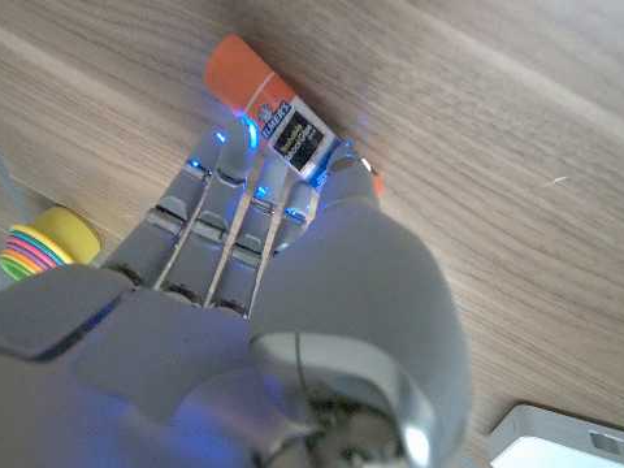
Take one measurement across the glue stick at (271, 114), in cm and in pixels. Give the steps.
True span: about 2.3 cm
Opposite edges: (259, 128), (294, 92)
Span in pixels = sqrt((294 - 259)^2 + (128 - 92)^2) = 50 px
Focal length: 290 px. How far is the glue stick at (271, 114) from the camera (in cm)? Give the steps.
Depth = focal length * true span / span in pixels = 290 * 2.3 / 50 = 13.3 cm
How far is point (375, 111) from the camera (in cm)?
14.3
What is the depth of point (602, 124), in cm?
11.4
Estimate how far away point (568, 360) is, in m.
0.20
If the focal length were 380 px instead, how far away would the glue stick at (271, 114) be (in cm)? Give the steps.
Depth = focal length * true span / span in pixels = 380 * 2.3 / 50 = 17.5 cm
